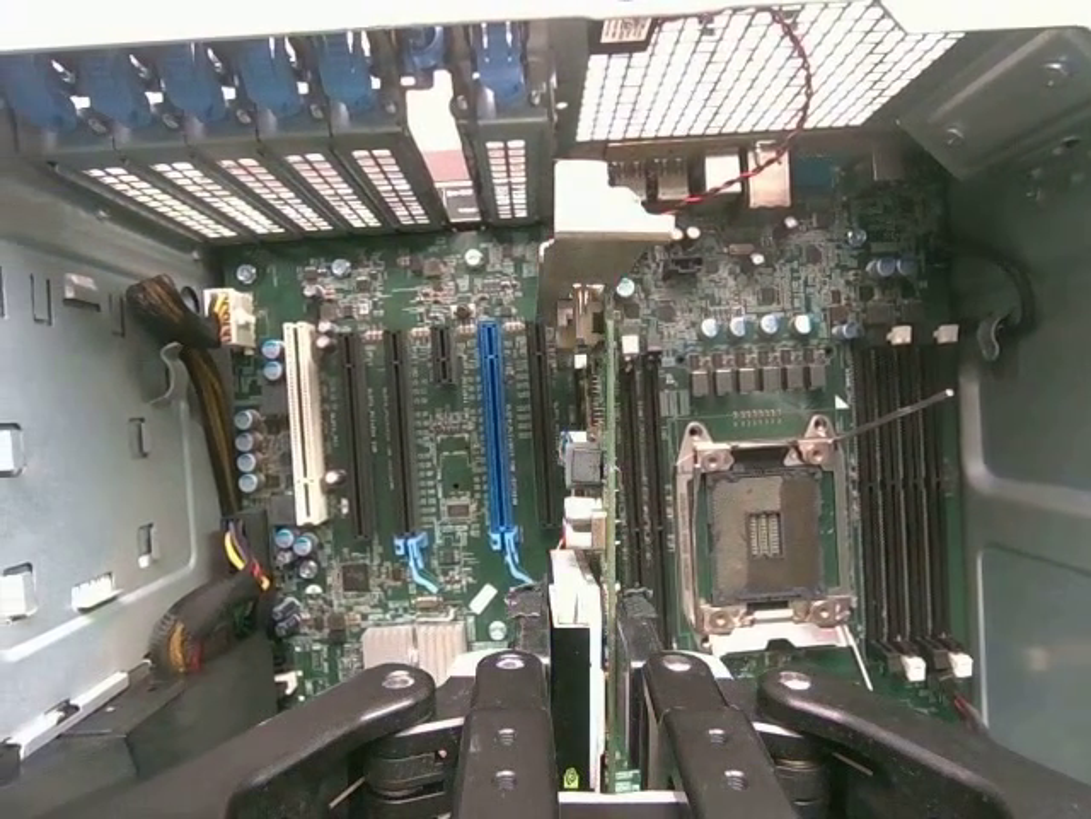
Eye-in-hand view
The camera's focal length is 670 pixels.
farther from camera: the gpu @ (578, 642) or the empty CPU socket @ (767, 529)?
the empty CPU socket
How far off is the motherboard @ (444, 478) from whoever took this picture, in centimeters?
around 29.8 centimeters
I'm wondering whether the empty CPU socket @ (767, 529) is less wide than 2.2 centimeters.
no
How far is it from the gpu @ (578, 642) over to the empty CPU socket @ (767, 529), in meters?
around 0.193 meters
